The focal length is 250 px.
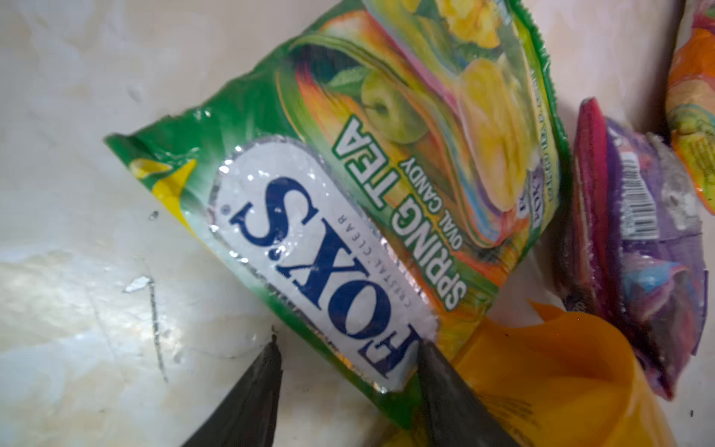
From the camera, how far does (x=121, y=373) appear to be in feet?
0.266

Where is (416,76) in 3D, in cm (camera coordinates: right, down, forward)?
(2.1, -3.9, 7.8)

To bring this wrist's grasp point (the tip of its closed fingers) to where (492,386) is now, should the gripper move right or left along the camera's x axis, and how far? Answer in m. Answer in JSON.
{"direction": "right", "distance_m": 0.062}

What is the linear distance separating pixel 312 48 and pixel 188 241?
0.070 metres

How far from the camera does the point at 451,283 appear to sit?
0.089 meters

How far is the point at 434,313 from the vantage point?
8.8 cm

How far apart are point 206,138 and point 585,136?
0.149 metres

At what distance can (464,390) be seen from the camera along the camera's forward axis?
0.221 ft

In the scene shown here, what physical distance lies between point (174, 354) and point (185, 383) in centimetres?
1.1

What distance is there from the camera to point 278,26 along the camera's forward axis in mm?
90

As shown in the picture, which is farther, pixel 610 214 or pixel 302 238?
pixel 610 214

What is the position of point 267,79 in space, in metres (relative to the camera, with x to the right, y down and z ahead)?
(-0.021, -0.034, 0.068)

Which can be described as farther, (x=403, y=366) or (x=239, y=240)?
(x=403, y=366)

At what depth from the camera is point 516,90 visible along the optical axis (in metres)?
0.096

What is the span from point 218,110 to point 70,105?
48 mm

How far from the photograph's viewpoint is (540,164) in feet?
0.357

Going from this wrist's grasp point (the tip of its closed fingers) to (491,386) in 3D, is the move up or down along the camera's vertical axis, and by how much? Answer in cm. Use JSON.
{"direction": "down", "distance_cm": 1.8}

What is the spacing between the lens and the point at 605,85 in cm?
15.6

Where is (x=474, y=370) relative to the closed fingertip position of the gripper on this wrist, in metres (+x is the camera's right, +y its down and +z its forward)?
(0.060, 0.018, 0.020)

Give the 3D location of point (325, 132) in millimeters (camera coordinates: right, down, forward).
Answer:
(-6, -21, 69)

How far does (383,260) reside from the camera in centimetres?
7.8

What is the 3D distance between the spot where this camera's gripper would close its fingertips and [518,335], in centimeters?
8.3

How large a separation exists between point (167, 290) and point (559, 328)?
0.499 feet

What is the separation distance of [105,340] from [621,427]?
162 mm
